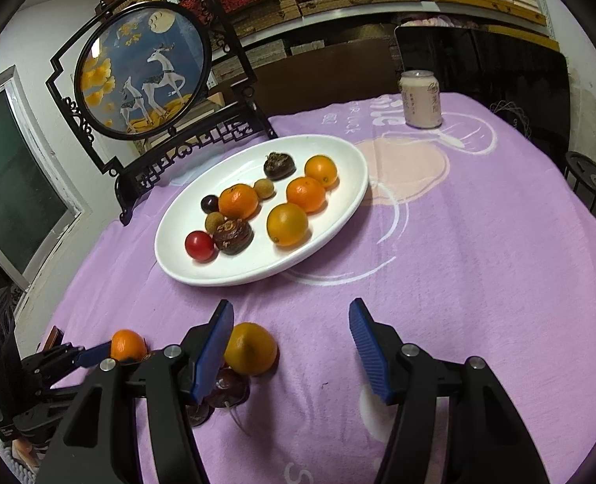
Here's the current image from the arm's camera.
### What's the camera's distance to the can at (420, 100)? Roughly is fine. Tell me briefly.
The estimated depth of the can at (420, 100) from the camera is 28cm.

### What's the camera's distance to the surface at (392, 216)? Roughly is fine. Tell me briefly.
The estimated depth of the surface at (392, 216) from the camera is 21cm.

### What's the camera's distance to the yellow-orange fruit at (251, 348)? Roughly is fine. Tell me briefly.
The estimated depth of the yellow-orange fruit at (251, 348) from the camera is 14cm.

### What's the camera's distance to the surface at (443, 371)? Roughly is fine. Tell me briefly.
The estimated depth of the surface at (443, 371) from the camera is 7cm.

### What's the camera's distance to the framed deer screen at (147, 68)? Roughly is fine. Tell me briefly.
The estimated depth of the framed deer screen at (147, 68) from the camera is 31cm.

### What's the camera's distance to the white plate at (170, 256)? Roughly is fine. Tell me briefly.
The estimated depth of the white plate at (170, 256) from the camera is 24cm.

